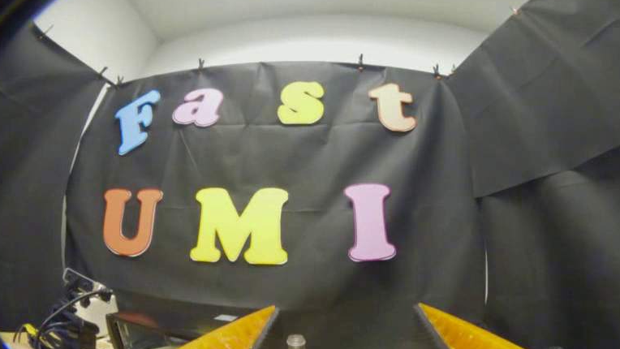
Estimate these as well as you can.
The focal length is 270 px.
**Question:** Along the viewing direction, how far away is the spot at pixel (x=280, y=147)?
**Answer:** 1020mm.

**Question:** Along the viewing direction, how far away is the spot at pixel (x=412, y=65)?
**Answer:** 1254mm.

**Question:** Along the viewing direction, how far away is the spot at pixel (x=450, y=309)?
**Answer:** 711mm.

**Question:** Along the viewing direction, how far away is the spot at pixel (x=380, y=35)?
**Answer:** 1813mm.

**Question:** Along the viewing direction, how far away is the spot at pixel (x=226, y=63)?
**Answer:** 1242mm.

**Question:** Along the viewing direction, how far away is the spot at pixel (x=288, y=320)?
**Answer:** 740mm.

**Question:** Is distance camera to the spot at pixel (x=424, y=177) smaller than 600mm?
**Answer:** No.

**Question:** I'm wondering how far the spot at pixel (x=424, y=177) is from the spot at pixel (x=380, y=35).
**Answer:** 1579mm.

